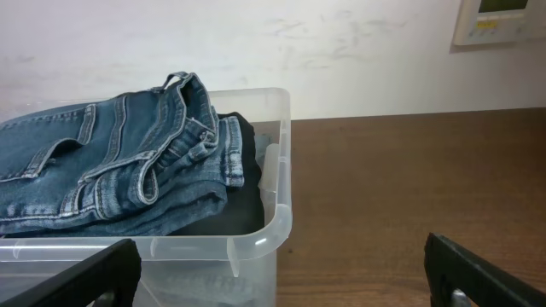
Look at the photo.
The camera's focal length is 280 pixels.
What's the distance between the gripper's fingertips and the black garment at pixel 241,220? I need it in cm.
From the end effector fingertips to the black garment at pixel 241,220 it is 11.7 centimeters.

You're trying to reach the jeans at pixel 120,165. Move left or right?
From the hand's current position, the jeans at pixel 120,165 is to the left.

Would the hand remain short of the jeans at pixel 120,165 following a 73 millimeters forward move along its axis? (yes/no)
yes

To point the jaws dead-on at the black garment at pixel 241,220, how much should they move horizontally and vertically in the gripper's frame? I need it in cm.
To center the black garment at pixel 241,220 on the tool axis, the gripper moves 2.2 centimeters to the left and 6.2 centimeters down.

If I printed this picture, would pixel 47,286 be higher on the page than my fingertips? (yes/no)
No.

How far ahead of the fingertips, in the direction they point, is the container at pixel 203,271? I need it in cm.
The gripper's remaining advance to be level with the container at pixel 203,271 is 5.2 centimeters.

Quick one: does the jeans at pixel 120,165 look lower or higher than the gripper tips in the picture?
The jeans at pixel 120,165 is higher in the picture.

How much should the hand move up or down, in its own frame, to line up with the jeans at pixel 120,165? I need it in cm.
The up/down offset of the jeans at pixel 120,165 from the tool axis, in the end effector's frame, is 2.7 centimeters down.

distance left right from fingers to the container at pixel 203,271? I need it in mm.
Measured sideways from the fingers, the position of the container at pixel 203,271 is 42 millimeters to the left.

